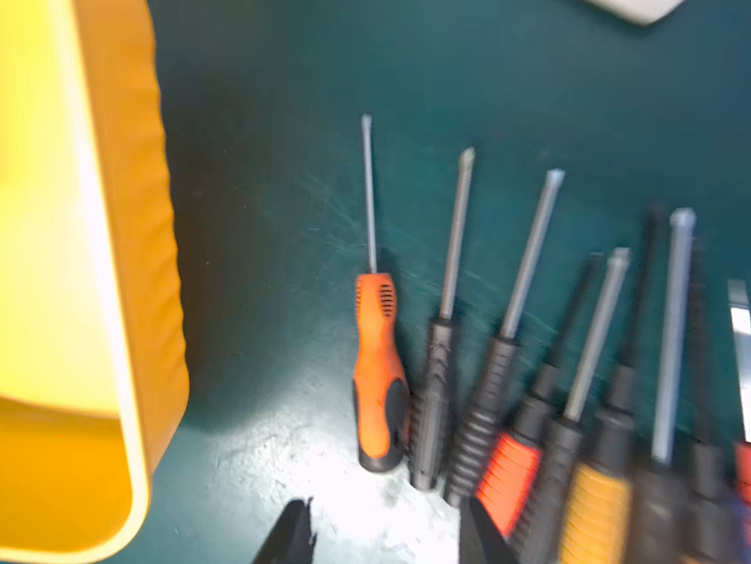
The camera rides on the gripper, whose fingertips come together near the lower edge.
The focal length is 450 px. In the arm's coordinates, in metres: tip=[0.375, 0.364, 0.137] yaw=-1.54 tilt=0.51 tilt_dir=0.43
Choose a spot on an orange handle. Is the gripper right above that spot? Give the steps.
Orange handle: pixel (381, 392)
Going straight down, the gripper lands at: (425, 408)
Offset right in the image ≈ -0.019 m
Offset up in the image ≈ 0.007 m
Image right, in the arm's axes = (cos(yaw), sin(yaw)) = (cos(-1.54), sin(-1.54)) = (0.031, -1.000)
Image up, in the arm's axes = (-sin(yaw), cos(yaw)) = (1.000, 0.031)
Move = offset right × image right + offset up × image up = -0.019 × (0.031, -1.000) + 0.007 × (1.000, 0.031) = (0.006, 0.019) m
Target = tip + move = (0.375, 0.364) + (0.006, 0.019) = (0.381, 0.383) m
Length of the move = √(0.006² + 0.019²) = 0.01992 m
Lined up (within 0.02 m)? 0.01992 < 0.02, so yes
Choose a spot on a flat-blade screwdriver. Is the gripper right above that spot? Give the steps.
Flat-blade screwdriver: pixel (484, 411)
Going straight down, the gripper lands at: (425, 408)
Offset right in the image ≈ 0.026 m
Offset up in the image ≈ 0.000 m
Image right, in the arm's axes = (cos(yaw), sin(yaw)) = (cos(-1.54), sin(-1.54)) = (0.031, -1.000)
Image up, in the arm's axes = (-sin(yaw), cos(yaw)) = (1.000, 0.031)
Move = offset right × image right + offset up × image up = 0.026 × (0.031, -1.000) + 0.000 × (1.000, 0.031) = (0.001, -0.026) m
Target = tip + move = (0.375, 0.364) + (0.001, -0.026) = (0.376, 0.338) m
Length of the move = √(0.001² + (-0.026)²) = 0.026 m
Lined up (within 0.02 m)? 0.026 ≥ 0.02, so no
